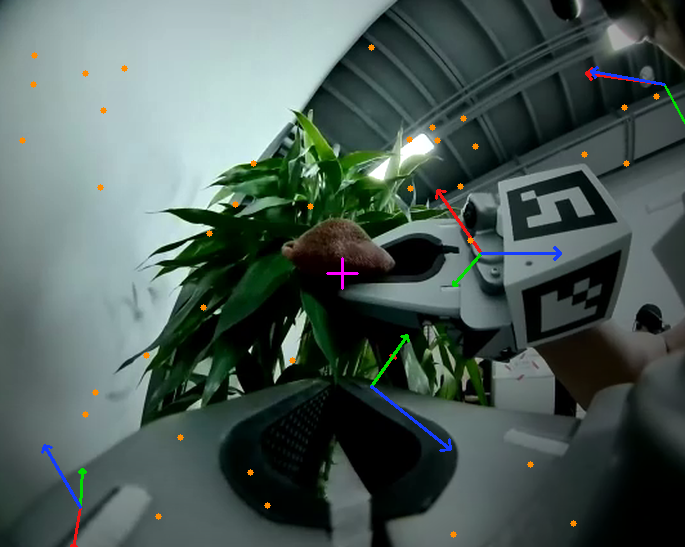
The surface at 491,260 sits 102 mm from the camera.
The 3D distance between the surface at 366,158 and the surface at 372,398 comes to 442 mm.
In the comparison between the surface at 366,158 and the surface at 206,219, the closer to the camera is the surface at 206,219.
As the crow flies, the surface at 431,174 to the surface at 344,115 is 1163 mm.
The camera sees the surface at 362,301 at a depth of 145 mm.
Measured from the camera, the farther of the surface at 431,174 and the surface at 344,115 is the surface at 431,174.
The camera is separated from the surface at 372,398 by 74 mm.
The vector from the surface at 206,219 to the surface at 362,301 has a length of 164 mm.
